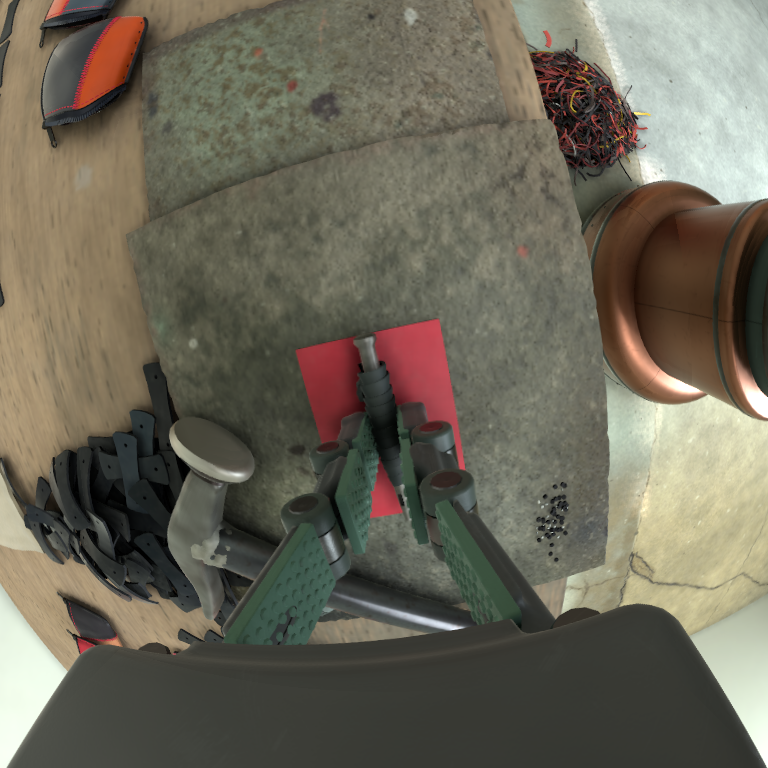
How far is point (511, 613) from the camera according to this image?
0.059m

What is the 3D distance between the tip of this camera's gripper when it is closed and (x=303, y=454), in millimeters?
57

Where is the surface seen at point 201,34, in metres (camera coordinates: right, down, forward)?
(-0.110, -0.211, 0.151)

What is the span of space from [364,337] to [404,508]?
0.291 feet

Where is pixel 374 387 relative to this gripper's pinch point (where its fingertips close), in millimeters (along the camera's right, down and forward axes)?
(-5, -27, 3)

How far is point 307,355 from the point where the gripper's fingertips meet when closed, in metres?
0.060

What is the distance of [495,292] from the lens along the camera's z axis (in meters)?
0.177

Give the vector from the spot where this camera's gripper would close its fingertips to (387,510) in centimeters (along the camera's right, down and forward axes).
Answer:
(0.1, 4.2, 4.1)

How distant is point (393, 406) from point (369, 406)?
1.1cm

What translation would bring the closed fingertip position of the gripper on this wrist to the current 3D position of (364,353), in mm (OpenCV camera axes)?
(-10, -41, 2)

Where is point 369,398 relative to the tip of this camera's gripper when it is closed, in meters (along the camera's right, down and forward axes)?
(-0.008, -0.022, 0.005)

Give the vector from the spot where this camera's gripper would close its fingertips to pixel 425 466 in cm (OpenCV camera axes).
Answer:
(1.2, -0.2, -4.6)

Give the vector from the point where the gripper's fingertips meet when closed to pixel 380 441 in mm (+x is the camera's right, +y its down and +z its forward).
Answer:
(-3, -2, 10)

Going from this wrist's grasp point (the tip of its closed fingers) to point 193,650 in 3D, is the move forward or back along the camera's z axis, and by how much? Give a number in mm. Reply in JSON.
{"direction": "back", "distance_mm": 120}

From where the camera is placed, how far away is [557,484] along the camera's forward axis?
0.669 feet

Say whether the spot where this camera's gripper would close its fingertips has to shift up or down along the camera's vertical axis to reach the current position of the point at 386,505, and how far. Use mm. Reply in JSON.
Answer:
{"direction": "down", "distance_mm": 38}

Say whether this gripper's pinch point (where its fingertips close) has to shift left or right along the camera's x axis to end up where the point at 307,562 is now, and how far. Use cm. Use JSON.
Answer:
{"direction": "left", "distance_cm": 2.2}

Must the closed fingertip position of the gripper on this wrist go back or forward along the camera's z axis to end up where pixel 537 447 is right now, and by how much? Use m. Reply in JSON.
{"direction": "forward", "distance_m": 0.030}

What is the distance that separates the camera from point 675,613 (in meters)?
1.166
